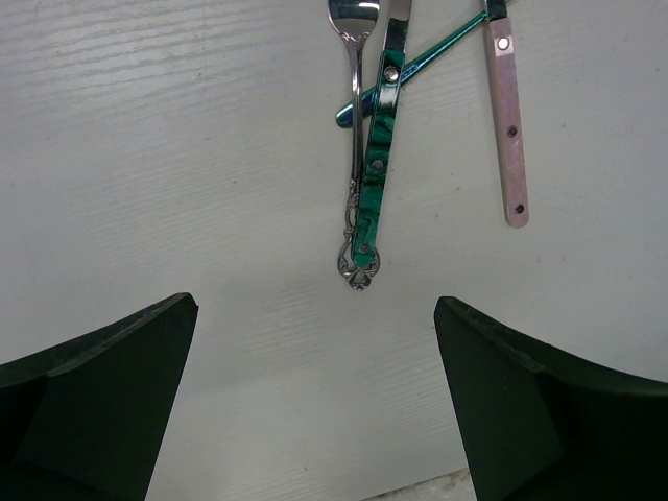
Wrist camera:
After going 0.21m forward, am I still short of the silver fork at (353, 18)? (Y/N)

N

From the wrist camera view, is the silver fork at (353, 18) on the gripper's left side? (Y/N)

N

